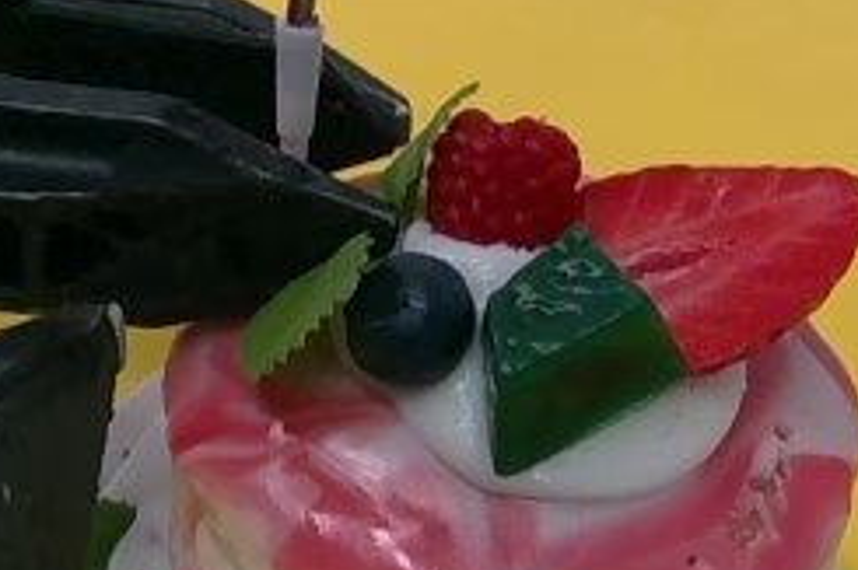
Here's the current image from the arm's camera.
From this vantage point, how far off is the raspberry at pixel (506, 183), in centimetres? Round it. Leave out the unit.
16
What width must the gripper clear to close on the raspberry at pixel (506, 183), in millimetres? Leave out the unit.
17
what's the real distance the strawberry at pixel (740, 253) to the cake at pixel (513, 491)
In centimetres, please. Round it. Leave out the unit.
4
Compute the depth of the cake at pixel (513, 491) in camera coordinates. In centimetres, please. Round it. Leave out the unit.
14
